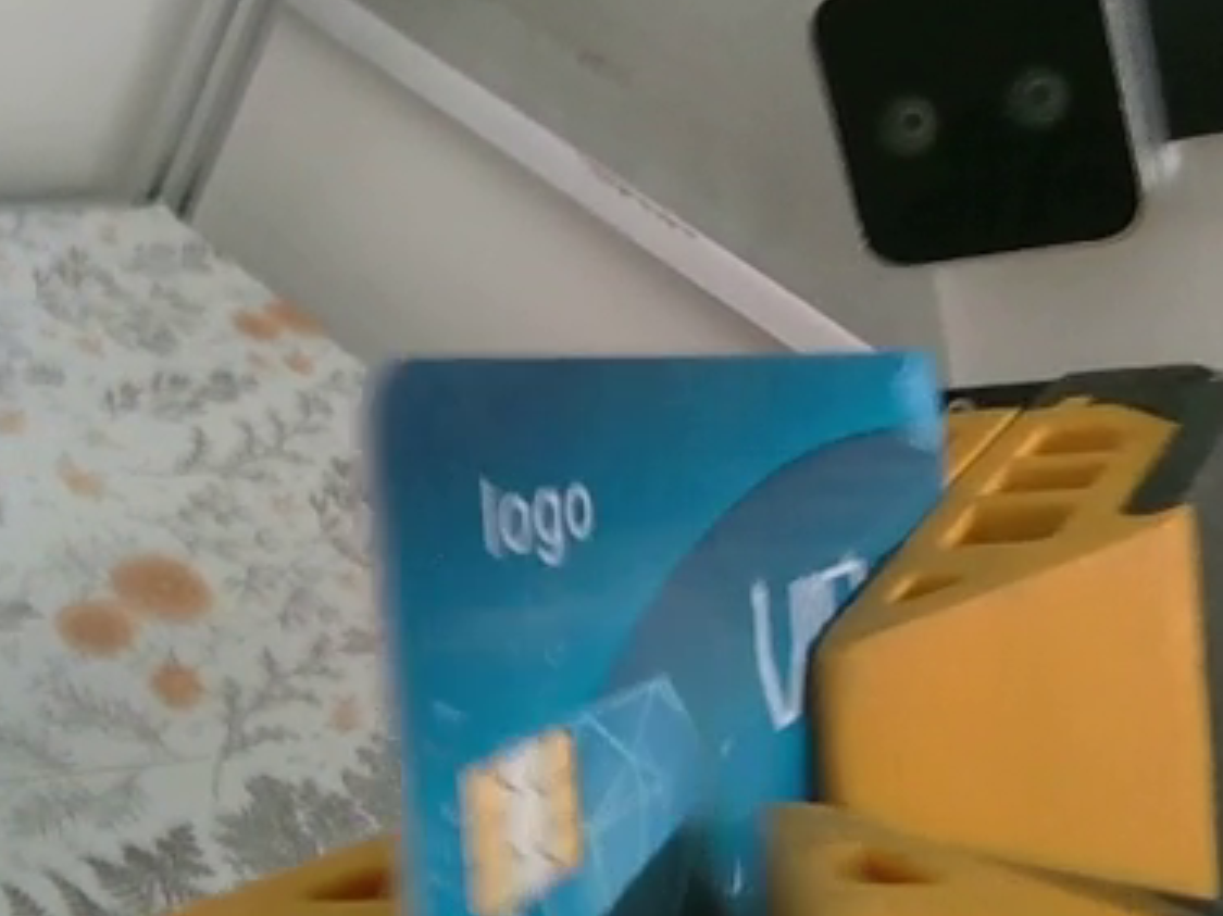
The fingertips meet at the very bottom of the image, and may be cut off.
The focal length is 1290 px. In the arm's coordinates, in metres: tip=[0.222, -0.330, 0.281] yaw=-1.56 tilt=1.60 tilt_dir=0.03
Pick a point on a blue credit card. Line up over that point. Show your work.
Blue credit card: pixel (644, 695)
Where the gripper would land: (622, 876)
Gap right in the picture ≈ -0.006 m
Gap up in the picture ≈ 0.000 m
Picture right, in the arm's axes = (cos(yaw), sin(yaw)) = (cos(-1.56), sin(-1.56)) = (0.011, -1.000)
Picture up, in the arm's axes = (-sin(yaw), cos(yaw)) = (1.000, 0.011)
Move = gap right · picture right + gap up · picture up = -0.006 · (0.011, -1.000) + 0.000 · (1.000, 0.011) = (0.000, 0.006) m
New position = tip + move = (0.222, -0.330) + (0.000, 0.006) = (0.222, -0.324) m
Length of the move = √(0.000² + 0.006²) = 0.006 m
Lined up to begin with (within 0.02 m)? 0.006 < 0.02, so yes
